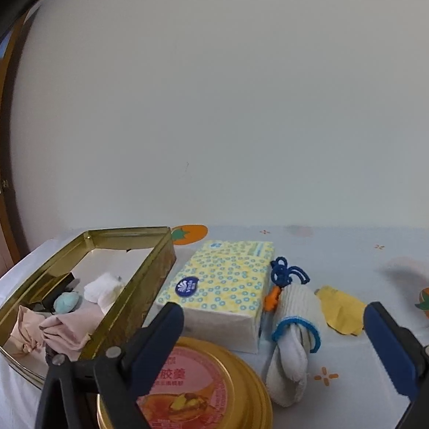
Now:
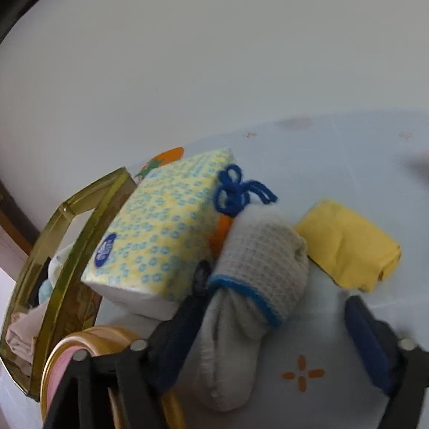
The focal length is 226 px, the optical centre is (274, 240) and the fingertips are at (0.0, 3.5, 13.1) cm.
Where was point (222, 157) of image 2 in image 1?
[271, 248]
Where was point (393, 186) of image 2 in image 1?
[369, 282]
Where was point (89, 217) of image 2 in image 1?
[146, 258]
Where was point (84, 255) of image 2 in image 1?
[140, 286]
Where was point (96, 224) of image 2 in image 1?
[149, 265]
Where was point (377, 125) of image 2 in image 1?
[359, 239]
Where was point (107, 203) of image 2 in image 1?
[158, 251]
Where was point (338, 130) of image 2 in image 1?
[331, 240]
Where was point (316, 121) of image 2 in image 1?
[315, 232]
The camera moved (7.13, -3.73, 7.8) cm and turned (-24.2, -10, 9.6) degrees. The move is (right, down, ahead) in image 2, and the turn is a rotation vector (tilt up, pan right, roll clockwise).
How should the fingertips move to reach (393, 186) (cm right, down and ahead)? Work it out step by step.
Match in image 1: (369, 282)
Lens distortion: too large to triangulate
Depth: about 17.4 cm
Right of the camera: about 10.4 cm
Down from the camera: about -4.7 cm
From the fingertips = (right, down, depth) - fingertips = (10.4, -4.7, 17.4) - (0.0, 3.5, 13.1) = (10.4, -8.2, 4.3) cm
Is that point where the fingertips would close? no
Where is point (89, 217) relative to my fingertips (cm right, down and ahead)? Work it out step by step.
Match in image 1: (146, 258)
Lens distortion: too large to triangulate
Depth: about 16.3 cm
Right of the camera: about -17.8 cm
Down from the camera: about -2.2 cm
From the fingertips = (right, down, depth) - fingertips = (-17.8, -2.2, 16.3) - (0.0, 3.5, 13.1) = (-17.8, -5.7, 3.2) cm
Is that point where the fingertips would close? no
